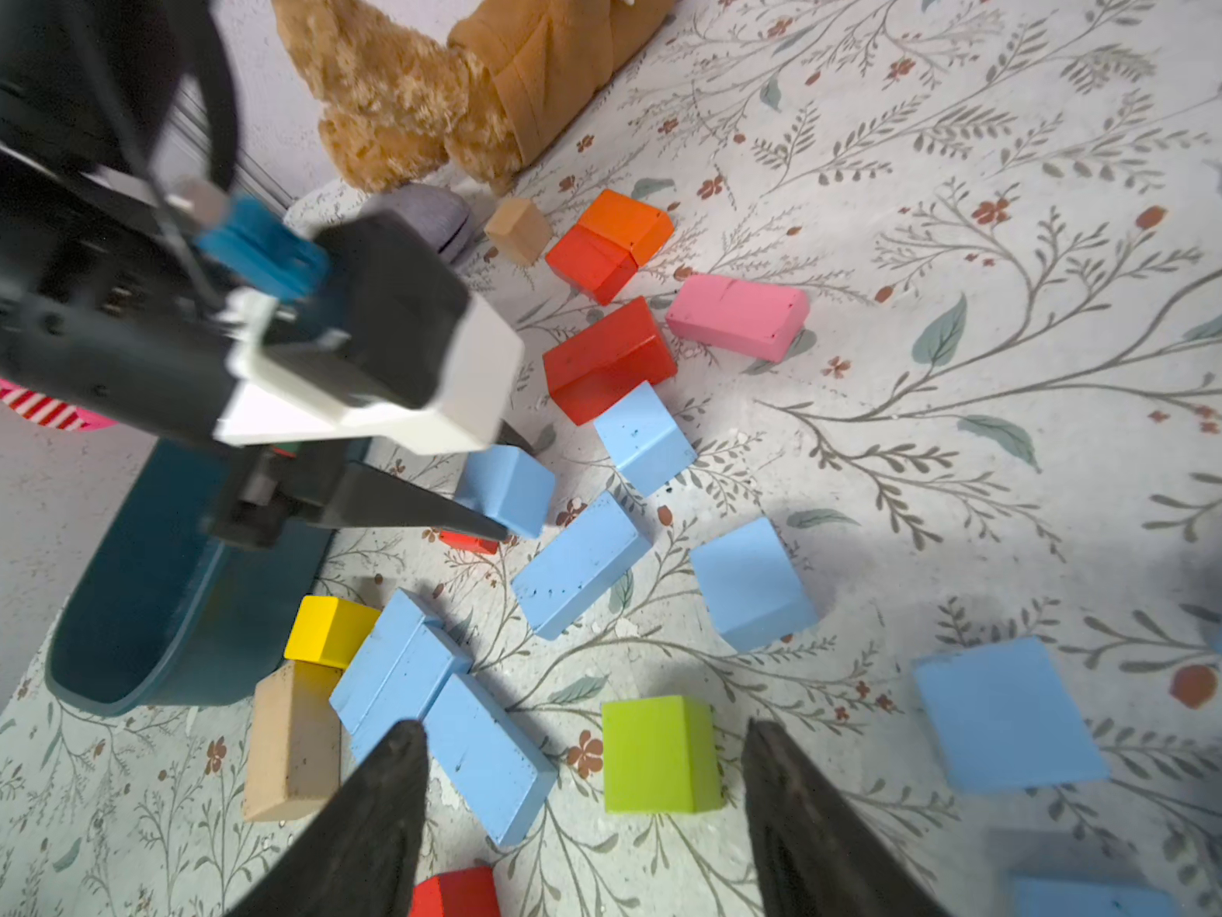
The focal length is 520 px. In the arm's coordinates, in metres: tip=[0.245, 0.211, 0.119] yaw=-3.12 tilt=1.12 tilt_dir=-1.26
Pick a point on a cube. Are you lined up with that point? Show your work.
Cube: at (759, 606)
Spot straight below the gripper: (753, 785)
Gap right in the image: about 0.017 m
Gap up in the image: about 0.045 m
Image right, in the arm's axes = (cos(yaw), sin(yaw)) = (cos(-3.12), sin(-3.12)) = (-1.000, -0.022)
Image up, in the arm's axes = (-sin(yaw), cos(yaw)) = (0.022, -1.000)
Move = gap right * image right + gap up * image up = 0.017 * (-1.000, -0.022) + 0.045 * (0.022, -1.000) = (-0.016, -0.045) m
Goal = tip + move = (0.245, 0.211) + (-0.016, -0.045) = (0.229, 0.166) m
Length of the move = sqrt((-0.016)^2 + (-0.045)^2) = 0.048 m
Lined up (within 0.02 m)? 0.048 >= 0.02, so no
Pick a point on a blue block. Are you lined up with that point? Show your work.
Blue block: at (1003, 713)
Spot straight below the gripper: (753, 785)
Gap right in the image: about 0.071 m
Gap up in the image: about 0.011 m
Image right, in the arm's axes = (cos(yaw), sin(yaw)) = (cos(-3.12), sin(-3.12)) = (-1.000, -0.022)
Image up, in the arm's axes = (-sin(yaw), cos(yaw)) = (0.022, -1.000)
Move = gap right * image right + gap up * image up = 0.071 * (-1.000, -0.022) + 0.011 * (0.022, -1.000) = (-0.071, -0.013) m
Goal = tip + move = (0.245, 0.211) + (-0.071, -0.013) = (0.174, 0.198) m
Length of the move = sqrt((-0.071)^2 + (-0.013)^2) = 0.072 m
Lined up (within 0.02 m)? 0.072 >= 0.02, so no
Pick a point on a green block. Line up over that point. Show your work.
Green block: at (661, 774)
Spot straight below the gripper: (753, 785)
Gap right in the image: about -0.020 m
Gap up in the image: about 0.001 m
Image right, in the arm's axes = (cos(yaw), sin(yaw)) = (cos(-3.12), sin(-3.12)) = (-1.000, -0.022)
Image up, in the arm's axes = (-sin(yaw), cos(yaw)) = (0.022, -1.000)
Move = gap right * image right + gap up * image up = -0.020 * (-1.000, -0.022) + 0.001 * (0.022, -1.000) = (0.020, -0.001) m
Goal = tip + move = (0.245, 0.211) + (0.020, -0.001) = (0.265, 0.210) m
Length of the move = sqrt(0.020^2 + (-0.001)^2) = 0.02002 m
Lined up before the move (within 0.02 m)? 0.02002 >= 0.02, so no
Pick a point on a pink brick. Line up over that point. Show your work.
Pink brick: at (739, 315)
Spot straight below the gripper: (753, 785)
Gap right in the image: about 0.028 m, after correcting for the viewing angle (in raw pixels, the point is left of the landing spot)
Gap up in the image: about 0.172 m
Image right, in the arm's axes = (cos(yaw), sin(yaw)) = (cos(-3.12), sin(-3.12)) = (-1.000, -0.022)
Image up, in the arm's axes = (-sin(yaw), cos(yaw)) = (0.022, -1.000)
Move = gap right * image right + gap up * image up = 0.028 * (-1.000, -0.022) + 0.172 * (0.022, -1.000) = (-0.024, -0.173) m
Goal = tip + move = (0.245, 0.211) + (-0.024, -0.173) = (0.221, 0.038) m
Length of the move = sqrt((-0.024)^2 + (-0.173)^2) = 0.175 m
Lined up before the move (within 0.02 m)? 0.175 >= 0.02, so no
